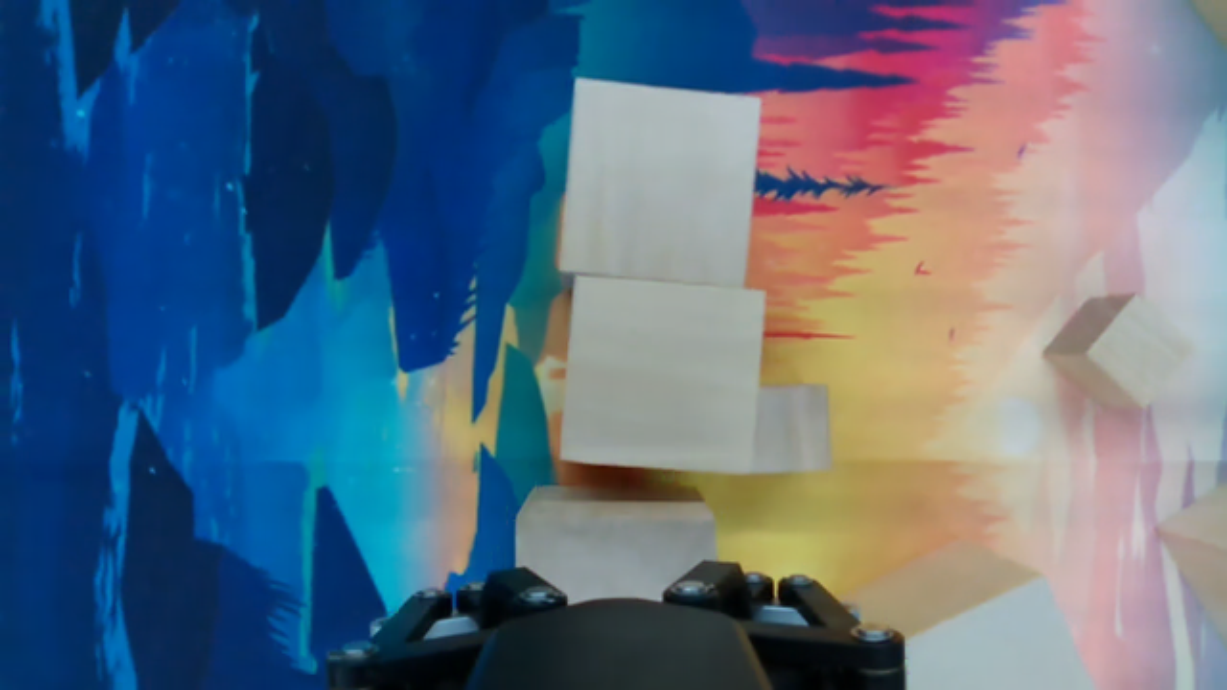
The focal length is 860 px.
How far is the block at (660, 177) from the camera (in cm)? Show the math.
Physical size ≈ 6.0 cm
Endpoints: (651, 278), (668, 89)
Size in pixels = √((668 - 651)² + (278 - 89)²) = 190 px
Distance = focal length × physical size / size in pixels = 860 × 6.0 / 190 = 27.2 cm
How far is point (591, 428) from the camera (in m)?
0.270
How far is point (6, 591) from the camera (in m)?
0.313
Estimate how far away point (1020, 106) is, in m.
0.341
